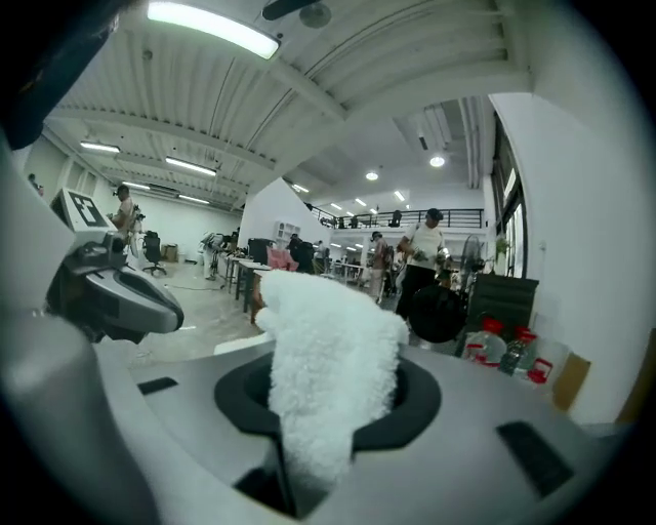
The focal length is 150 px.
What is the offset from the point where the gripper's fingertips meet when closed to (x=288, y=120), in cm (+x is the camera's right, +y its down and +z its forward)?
(-50.9, -199.3, 160.5)

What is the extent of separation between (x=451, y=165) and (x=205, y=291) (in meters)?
8.539

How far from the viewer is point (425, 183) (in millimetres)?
5175

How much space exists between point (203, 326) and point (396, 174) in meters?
7.656

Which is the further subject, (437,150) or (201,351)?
(437,150)

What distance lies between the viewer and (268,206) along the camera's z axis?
4735 millimetres

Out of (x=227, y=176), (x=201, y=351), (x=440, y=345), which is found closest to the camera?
(x=201, y=351)

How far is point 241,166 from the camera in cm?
306.9

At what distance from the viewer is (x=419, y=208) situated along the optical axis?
18.713 ft

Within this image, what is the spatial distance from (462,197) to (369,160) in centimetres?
393.7

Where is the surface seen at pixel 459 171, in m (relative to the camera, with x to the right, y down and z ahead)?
(4.986, -3.234, 4.214)

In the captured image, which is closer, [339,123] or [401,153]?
[339,123]

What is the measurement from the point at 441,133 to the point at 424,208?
2.947 m

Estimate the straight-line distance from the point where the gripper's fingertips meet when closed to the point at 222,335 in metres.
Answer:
2.120

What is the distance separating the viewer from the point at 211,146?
1944 millimetres

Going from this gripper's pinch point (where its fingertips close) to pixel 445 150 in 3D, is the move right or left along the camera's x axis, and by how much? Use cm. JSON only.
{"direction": "right", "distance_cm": 408.3}

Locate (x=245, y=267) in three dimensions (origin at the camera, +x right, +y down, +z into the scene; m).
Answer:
(-1.288, 0.135, 2.333)

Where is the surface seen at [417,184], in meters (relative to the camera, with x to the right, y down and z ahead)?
(3.745, -3.035, 5.384)

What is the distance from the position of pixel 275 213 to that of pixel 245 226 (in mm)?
1202

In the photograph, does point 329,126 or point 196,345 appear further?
point 329,126

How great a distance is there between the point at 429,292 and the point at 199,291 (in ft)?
12.707

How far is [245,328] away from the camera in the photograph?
6.120 feet

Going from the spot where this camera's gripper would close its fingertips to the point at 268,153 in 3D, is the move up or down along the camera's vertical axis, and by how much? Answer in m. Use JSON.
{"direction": "up", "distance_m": 2.077}

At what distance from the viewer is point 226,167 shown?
10.174 ft

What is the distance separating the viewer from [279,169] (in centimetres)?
277.7

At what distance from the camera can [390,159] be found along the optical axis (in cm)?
528.9

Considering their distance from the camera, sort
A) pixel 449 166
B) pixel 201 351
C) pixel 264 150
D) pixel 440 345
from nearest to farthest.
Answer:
pixel 201 351, pixel 440 345, pixel 264 150, pixel 449 166
